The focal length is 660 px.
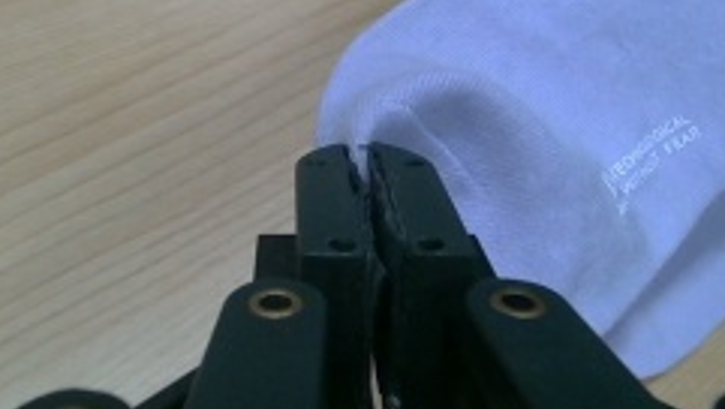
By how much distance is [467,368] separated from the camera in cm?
7.5

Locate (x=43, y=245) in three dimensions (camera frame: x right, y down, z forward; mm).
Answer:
(-93, 12, 183)

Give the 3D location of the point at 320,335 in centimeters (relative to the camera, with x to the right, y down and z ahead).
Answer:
(-0.4, 1.3, 6.7)

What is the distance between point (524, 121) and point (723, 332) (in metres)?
0.131

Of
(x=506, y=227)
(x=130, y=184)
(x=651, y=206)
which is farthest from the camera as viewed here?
(x=130, y=184)

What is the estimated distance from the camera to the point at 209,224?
196 millimetres

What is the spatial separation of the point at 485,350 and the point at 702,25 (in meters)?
0.136

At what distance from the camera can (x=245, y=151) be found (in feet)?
0.688

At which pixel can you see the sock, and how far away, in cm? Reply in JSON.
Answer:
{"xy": [618, 58], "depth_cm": 16.0}

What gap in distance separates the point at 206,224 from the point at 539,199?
109mm

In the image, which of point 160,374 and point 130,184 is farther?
point 130,184

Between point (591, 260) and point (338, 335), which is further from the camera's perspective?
point (591, 260)

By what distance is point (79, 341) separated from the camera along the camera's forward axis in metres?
0.172

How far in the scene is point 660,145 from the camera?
0.159 metres

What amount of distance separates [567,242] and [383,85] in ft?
0.144

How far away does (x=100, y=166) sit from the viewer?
198mm

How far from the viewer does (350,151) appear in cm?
10.3

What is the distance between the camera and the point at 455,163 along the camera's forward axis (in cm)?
11.3
